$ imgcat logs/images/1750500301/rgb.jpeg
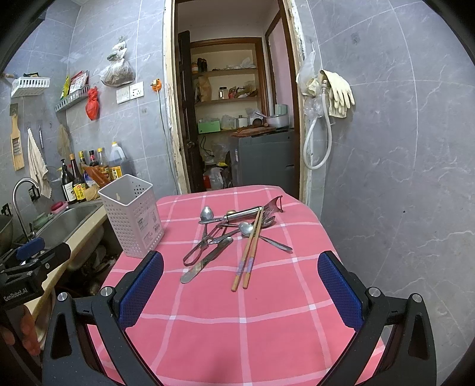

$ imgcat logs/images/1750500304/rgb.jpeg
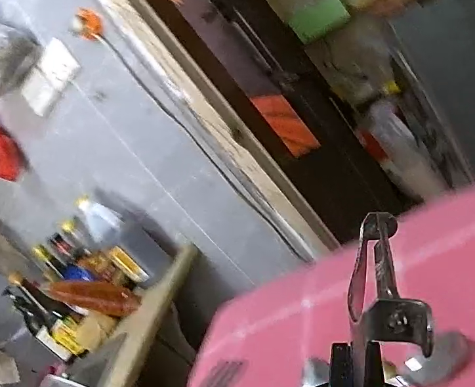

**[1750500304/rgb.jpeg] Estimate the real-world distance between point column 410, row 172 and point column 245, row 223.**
100 centimeters

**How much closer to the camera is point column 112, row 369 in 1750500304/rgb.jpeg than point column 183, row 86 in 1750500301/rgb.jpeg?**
71 centimeters

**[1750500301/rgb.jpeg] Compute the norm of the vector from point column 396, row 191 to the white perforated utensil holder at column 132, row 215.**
78 centimeters

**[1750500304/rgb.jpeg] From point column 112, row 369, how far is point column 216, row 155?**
45 centimeters

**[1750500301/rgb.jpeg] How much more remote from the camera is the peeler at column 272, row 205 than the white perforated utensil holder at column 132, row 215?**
16 centimeters

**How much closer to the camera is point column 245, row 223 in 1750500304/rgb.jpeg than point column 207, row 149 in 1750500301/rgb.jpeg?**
126 centimeters

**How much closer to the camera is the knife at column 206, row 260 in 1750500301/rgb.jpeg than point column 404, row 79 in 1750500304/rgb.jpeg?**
119 centimeters

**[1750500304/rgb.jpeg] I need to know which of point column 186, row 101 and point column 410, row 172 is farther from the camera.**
point column 410, row 172

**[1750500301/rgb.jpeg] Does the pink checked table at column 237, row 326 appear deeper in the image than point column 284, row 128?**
no

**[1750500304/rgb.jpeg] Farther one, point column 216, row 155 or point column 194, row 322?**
point column 194, row 322

